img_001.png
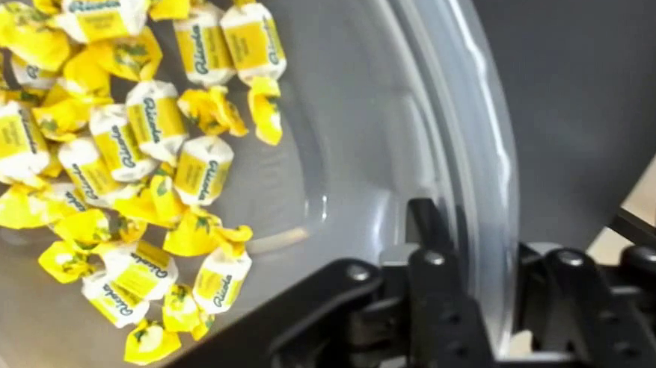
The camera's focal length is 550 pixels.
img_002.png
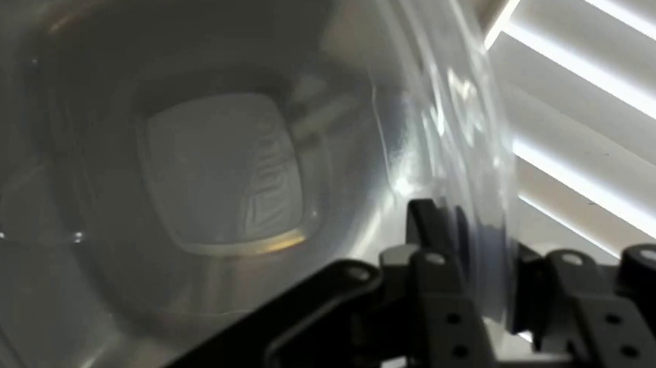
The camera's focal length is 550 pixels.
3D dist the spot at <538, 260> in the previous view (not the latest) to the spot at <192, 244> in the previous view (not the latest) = 5.0 inches.
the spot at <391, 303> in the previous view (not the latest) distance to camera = 4.7 inches.
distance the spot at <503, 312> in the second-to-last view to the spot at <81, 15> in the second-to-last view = 6.0 inches.
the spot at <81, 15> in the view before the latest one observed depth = 6.9 inches.
